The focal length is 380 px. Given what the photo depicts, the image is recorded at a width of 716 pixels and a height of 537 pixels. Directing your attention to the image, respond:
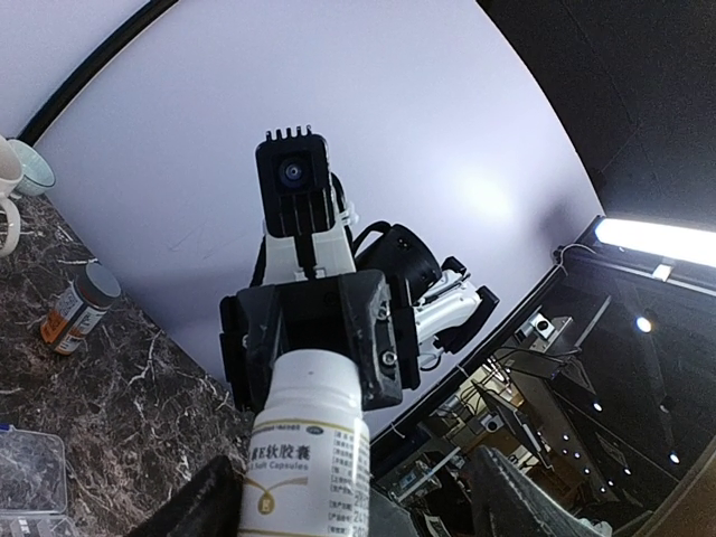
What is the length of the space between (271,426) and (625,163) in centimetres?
349.9

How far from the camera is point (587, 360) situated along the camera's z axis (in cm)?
425.5

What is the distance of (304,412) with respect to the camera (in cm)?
9.3

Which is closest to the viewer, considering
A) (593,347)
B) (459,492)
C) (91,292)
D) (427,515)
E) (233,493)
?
(233,493)

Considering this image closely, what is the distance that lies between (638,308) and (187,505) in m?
4.23

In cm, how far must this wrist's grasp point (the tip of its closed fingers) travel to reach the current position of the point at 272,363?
4.9

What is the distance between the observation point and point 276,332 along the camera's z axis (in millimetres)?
146

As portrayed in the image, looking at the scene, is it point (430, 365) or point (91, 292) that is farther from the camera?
point (430, 365)

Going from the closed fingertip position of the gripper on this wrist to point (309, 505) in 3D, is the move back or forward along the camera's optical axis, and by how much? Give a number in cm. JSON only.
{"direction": "back", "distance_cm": 1.7}

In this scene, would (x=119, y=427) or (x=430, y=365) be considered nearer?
(x=119, y=427)

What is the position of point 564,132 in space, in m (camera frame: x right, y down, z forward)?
(0.515, -0.328, 0.778)

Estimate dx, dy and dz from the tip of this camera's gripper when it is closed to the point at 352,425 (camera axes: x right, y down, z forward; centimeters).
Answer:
(-0.1, -1.3, 0.3)

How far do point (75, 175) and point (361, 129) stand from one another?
22.95 inches

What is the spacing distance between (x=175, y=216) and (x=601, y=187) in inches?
136.19

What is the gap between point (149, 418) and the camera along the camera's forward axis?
417mm

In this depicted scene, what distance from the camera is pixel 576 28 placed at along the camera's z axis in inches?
85.87

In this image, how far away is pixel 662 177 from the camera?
7.413 feet

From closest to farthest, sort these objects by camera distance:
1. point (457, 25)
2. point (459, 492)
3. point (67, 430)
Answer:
point (67, 430), point (457, 25), point (459, 492)

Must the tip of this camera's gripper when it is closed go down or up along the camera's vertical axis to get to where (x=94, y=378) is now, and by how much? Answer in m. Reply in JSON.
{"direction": "down", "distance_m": 0.076}

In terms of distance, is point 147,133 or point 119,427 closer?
point 119,427

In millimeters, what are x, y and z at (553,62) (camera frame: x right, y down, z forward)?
(1686, -1714, 2536)

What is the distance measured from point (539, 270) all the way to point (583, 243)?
12.9cm

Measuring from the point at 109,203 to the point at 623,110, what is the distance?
3276 millimetres

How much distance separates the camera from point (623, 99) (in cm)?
221.8

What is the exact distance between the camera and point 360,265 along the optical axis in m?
0.28

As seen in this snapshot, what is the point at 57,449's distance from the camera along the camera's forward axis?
257mm

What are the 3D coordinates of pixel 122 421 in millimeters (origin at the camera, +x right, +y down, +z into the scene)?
(-264, 176, 371)
